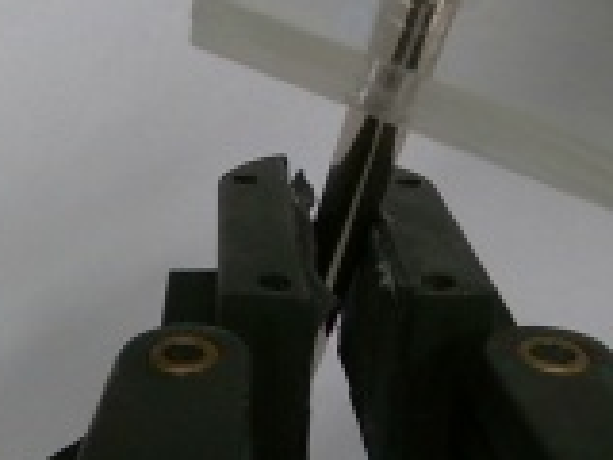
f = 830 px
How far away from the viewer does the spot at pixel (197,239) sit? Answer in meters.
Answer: 0.153 meters.
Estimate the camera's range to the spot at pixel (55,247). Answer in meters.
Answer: Estimated at 0.147 meters.
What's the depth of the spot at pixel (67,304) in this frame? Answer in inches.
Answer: The camera is 5.6 inches from the spot at pixel (67,304).
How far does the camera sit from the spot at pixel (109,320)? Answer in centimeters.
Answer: Roughly 14.3 centimeters from the viewpoint.
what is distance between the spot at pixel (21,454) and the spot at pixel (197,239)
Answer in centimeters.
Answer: About 4.8 centimeters.
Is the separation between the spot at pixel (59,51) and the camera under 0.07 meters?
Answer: No.
